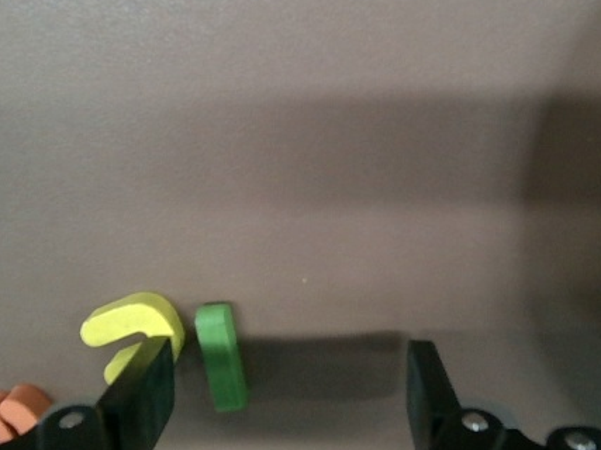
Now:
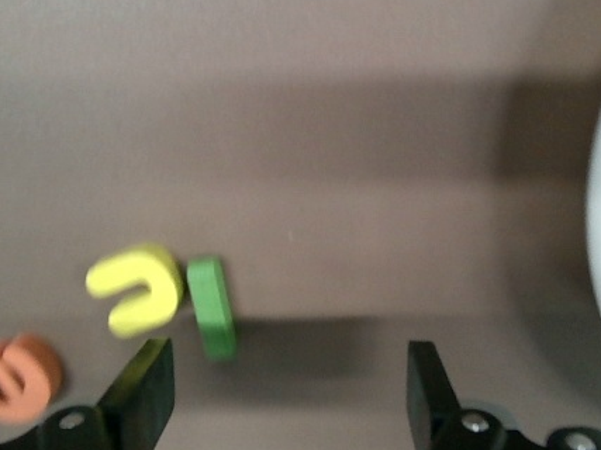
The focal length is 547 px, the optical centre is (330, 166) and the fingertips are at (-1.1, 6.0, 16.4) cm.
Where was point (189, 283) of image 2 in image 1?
[196, 330]
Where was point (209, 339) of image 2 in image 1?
[217, 391]
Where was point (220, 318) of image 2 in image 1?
[229, 364]
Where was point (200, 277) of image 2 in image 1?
[209, 324]
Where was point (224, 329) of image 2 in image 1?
[233, 376]
